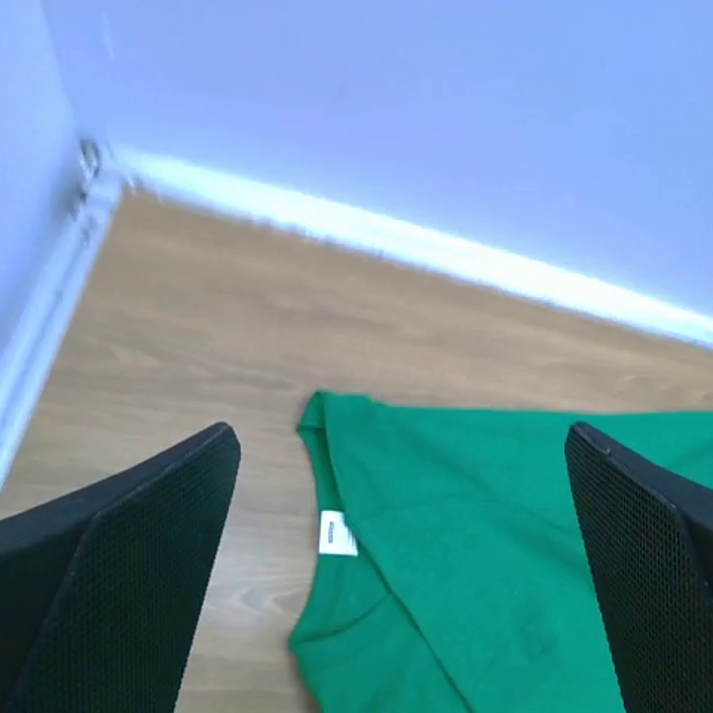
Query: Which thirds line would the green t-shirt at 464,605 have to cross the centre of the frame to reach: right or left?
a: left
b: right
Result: a: left
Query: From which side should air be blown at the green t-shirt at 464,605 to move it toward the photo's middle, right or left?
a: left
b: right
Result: b: right
